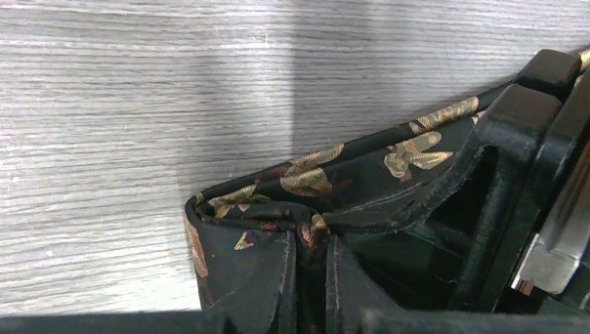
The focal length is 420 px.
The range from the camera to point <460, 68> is 19 centimetres.
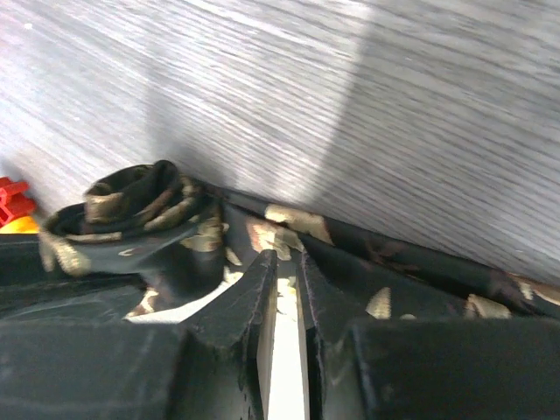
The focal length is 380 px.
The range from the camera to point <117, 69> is 16 centimetres.
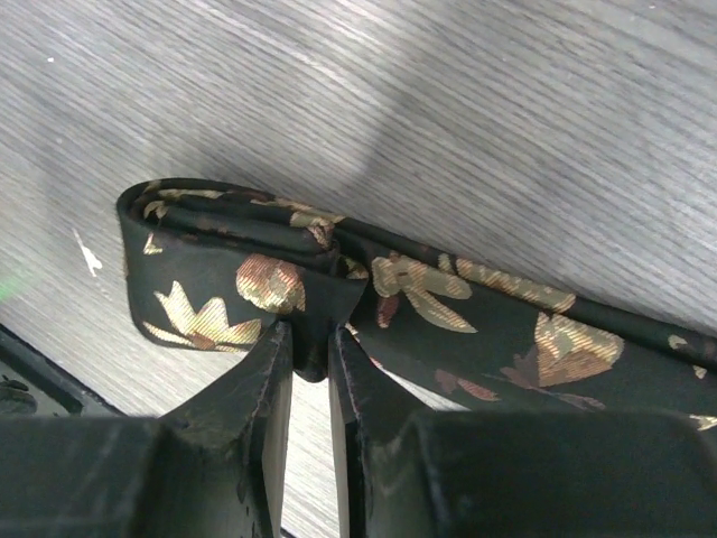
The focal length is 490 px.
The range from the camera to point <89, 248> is 20 centimetres.
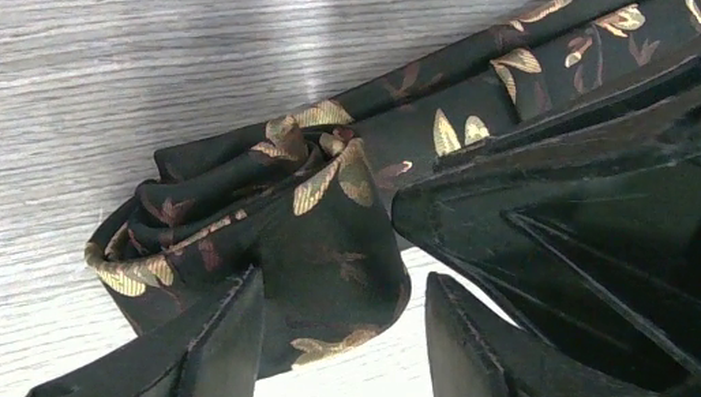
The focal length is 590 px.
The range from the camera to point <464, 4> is 19 centimetres.
